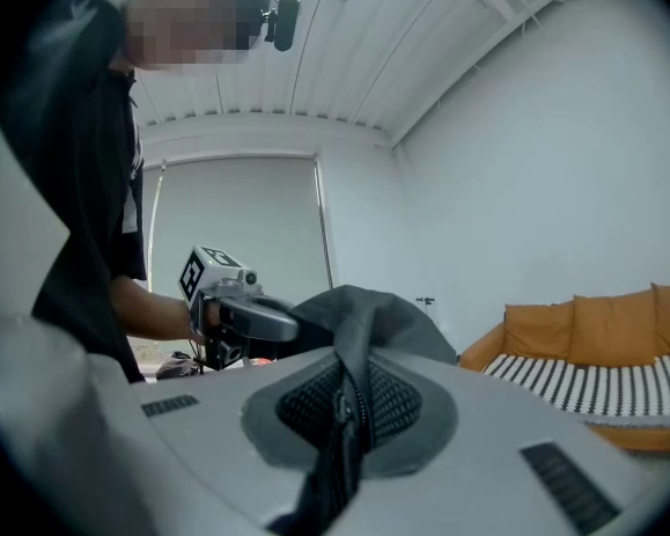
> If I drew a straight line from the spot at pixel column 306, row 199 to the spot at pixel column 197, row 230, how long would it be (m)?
Roughly 1.081 m in a straight line.
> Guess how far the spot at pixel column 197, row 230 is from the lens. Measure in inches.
I'd say 53.8 in.
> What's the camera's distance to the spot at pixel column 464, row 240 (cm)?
Depth: 131.3 cm.
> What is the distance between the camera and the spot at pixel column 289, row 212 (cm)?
The camera is 163.9 cm from the spot at pixel column 289, row 212.
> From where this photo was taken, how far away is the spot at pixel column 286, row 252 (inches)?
Looks like 62.5 in.
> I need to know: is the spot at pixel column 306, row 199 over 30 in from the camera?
Yes.
